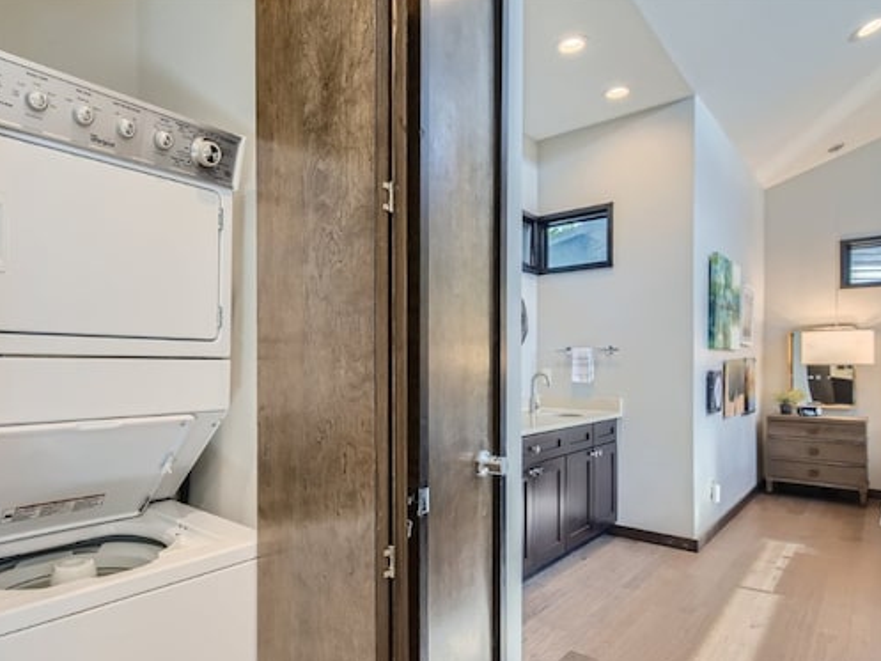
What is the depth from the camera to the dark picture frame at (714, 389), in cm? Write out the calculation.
Edges: (714, 369), (714, 413)
Actual span parallel to the image plane ~ 31.4 cm
Apparent span = 413 - 369 = 44 px
Focal length ~ 550 px
Depth = focal length * actual span / apparent span = 550 * 31.4 / 44 = 392.5 cm
